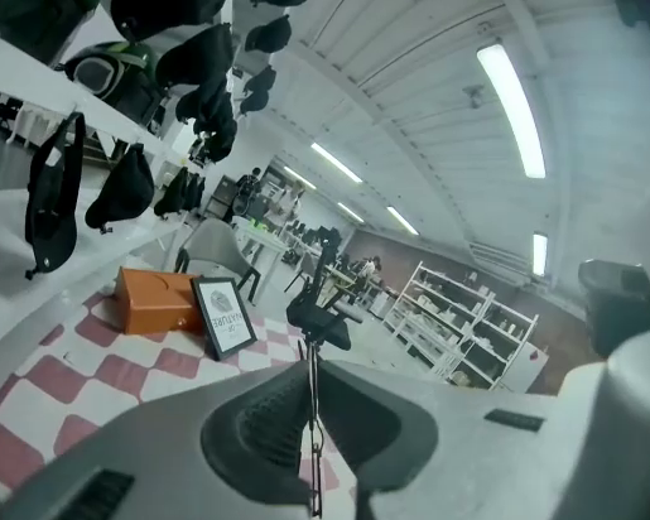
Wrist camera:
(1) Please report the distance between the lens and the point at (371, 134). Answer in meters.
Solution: Roughly 2.703 meters from the viewpoint.
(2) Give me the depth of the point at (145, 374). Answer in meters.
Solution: Looks like 0.213 meters.
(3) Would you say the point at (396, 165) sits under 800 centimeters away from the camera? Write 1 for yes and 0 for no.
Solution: 1
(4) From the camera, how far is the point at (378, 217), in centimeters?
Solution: About 476.3 centimeters from the camera.
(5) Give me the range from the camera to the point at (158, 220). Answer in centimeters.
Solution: 91.8 centimeters.
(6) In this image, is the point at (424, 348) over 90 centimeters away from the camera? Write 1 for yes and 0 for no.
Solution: 1
